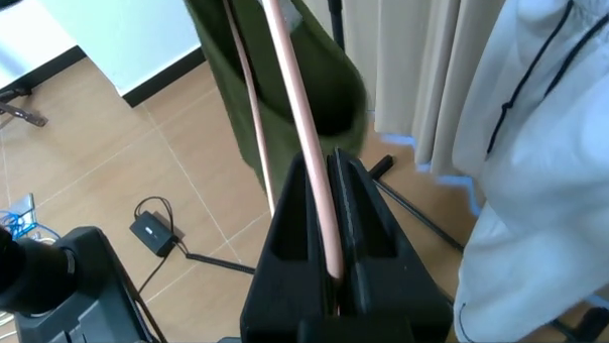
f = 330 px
In camera coordinates, the spot at (180,161) has a depth of 1506 mm.
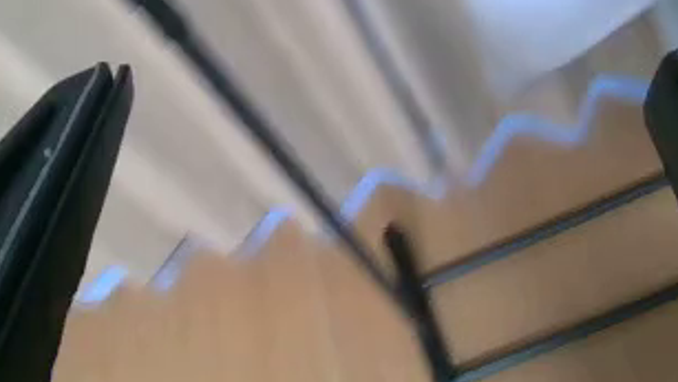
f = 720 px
In camera coordinates, the spot at (20,365) has a depth of 109 mm.
